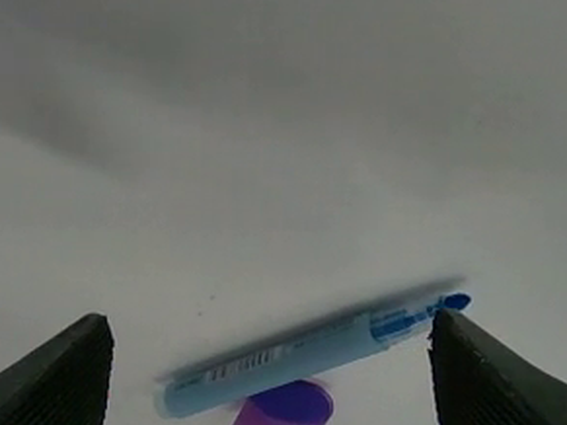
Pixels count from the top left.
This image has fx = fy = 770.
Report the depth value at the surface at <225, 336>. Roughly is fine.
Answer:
Roughly 22 cm
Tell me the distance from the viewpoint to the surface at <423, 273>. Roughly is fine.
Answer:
Roughly 19 cm
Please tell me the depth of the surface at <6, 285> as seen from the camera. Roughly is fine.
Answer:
Roughly 20 cm
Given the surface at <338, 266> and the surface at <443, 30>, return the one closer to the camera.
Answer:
The surface at <443, 30>
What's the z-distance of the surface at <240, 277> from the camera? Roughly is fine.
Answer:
Roughly 19 cm
